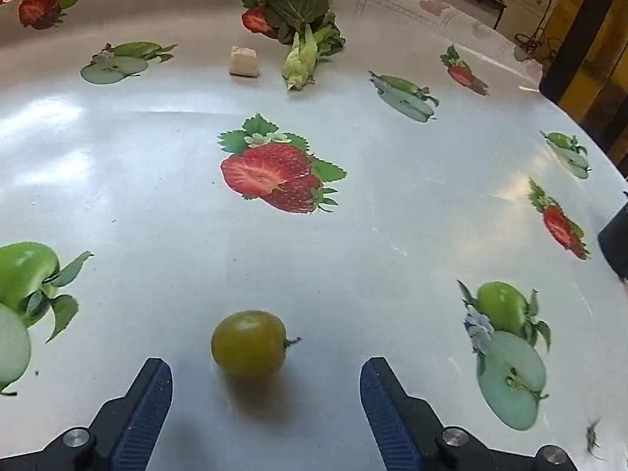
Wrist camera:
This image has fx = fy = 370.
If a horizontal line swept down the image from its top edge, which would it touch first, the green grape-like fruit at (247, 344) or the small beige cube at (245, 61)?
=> the small beige cube
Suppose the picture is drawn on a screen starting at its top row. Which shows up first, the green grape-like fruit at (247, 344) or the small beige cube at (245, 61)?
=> the small beige cube
